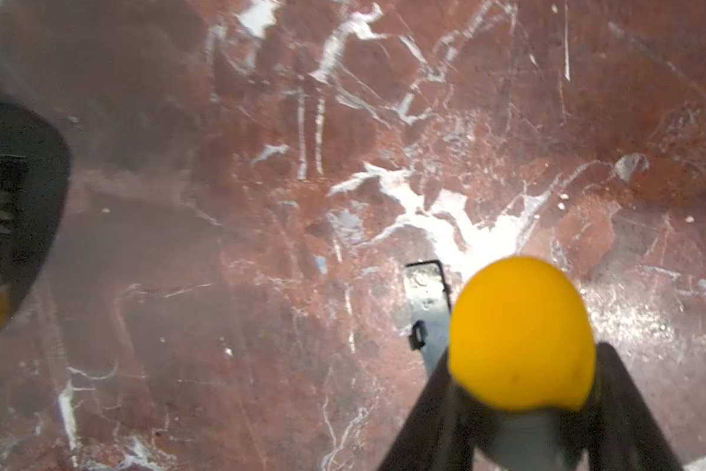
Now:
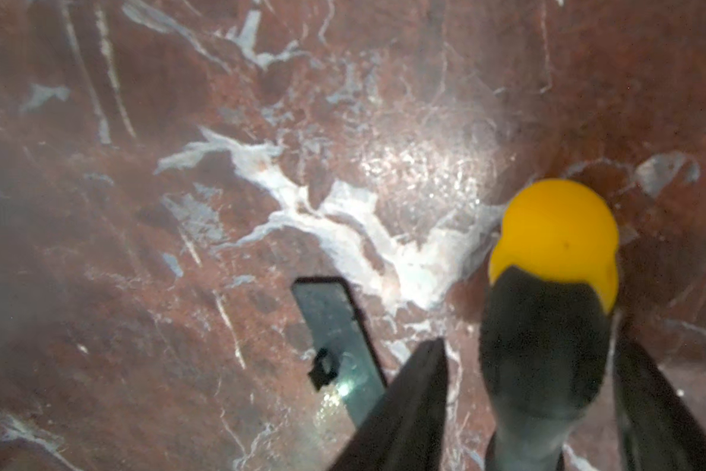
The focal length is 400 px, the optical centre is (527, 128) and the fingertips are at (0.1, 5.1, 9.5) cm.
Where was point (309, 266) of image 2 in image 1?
[416, 254]
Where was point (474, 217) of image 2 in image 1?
[524, 205]
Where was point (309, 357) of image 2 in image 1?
[405, 333]
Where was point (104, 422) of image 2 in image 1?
[219, 431]
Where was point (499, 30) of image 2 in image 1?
[538, 95]
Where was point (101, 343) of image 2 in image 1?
[245, 343]
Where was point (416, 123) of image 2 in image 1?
[493, 149]
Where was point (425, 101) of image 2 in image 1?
[498, 135]
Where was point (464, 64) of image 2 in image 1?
[520, 113]
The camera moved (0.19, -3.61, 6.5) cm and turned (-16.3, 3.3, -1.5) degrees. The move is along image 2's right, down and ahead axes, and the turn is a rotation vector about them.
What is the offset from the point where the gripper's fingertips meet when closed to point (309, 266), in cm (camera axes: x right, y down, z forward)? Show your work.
Match in image 1: (416, 254)
Lens distortion: small
Corrected for the turn = (416, 254) rotated by (16.3, -3.3, 1.5) degrees = (395, 134)
Disparity in y = 134 - 266 = -132 px
Pixels from centre = 134 - 128 = 6 px
Depth = (focal length * move down - pixels from centre * move ahead) / disparity = (400 * (-3.61) - 6 * 6.5) / (-132) = (-1444 - 39) / (-132) = -1483 / (-132) = 11.2 cm
Right of the camera ≈ -6.1 cm
Down from the camera ≈ 3.6 cm
Offset = (right, down, depth) - fingertips = (-6.1, 3.6, 11.2) - (0.1, 5.1, 9.5) = (-6.2, -1.5, 1.7) cm
Is that point where the fingertips would close? no
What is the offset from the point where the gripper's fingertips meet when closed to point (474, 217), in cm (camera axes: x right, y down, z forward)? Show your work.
Match in image 1: (524, 205)
Lens distortion: small
Corrected for the turn = (524, 205) rotated by (16.3, -3.3, 1.5) degrees = (500, 90)
Disparity in y = 90 - 217 = -127 px
Pixels from centre = 90 - 128 = -38 px
Depth = (focal length * move down - pixels from centre * move ahead) / disparity = (400 * (-3.61) - (-38) * 6.5) / (-127) = (-1444 - (-247)) / (-127) = -1197 / (-127) = 9.4 cm
Right of the camera ≈ -1.2 cm
Down from the camera ≈ 1.9 cm
Offset = (right, down, depth) - fingertips = (-1.2, 1.9, 9.4) - (0.1, 5.1, 9.5) = (-1.3, -3.2, -0.1) cm
Is that point where the fingertips would close? no
